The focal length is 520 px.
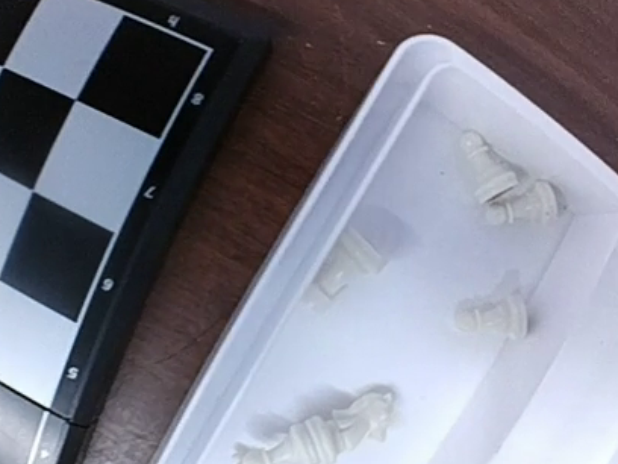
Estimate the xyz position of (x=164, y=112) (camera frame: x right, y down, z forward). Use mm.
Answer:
(-44, -37, 152)

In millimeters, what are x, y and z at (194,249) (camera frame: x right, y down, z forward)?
(-38, 6, 169)

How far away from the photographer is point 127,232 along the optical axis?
151mm

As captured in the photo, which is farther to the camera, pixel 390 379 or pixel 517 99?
pixel 390 379

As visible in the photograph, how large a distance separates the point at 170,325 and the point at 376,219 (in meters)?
0.08

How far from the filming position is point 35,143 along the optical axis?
148mm

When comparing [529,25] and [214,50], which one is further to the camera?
[529,25]

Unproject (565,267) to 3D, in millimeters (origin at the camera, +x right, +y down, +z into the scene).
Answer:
(89, 11, 164)

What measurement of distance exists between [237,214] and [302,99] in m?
0.04

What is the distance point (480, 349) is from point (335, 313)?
5.5cm

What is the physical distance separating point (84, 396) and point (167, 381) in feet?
0.10

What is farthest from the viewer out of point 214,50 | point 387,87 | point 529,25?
point 529,25

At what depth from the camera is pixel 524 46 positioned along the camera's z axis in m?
0.18

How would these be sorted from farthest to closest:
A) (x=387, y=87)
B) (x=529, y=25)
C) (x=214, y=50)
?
(x=529, y=25) > (x=214, y=50) > (x=387, y=87)

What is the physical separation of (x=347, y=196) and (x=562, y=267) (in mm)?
88

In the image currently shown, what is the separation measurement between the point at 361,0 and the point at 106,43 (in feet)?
0.29

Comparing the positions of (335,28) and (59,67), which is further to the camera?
(335,28)

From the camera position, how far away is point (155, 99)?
0.15 metres

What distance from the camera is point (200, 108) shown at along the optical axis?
0.15m

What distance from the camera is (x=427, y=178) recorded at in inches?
6.73

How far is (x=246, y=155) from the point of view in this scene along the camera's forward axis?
0.17 metres

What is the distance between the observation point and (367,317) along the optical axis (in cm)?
16.9

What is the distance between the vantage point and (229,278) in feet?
0.56
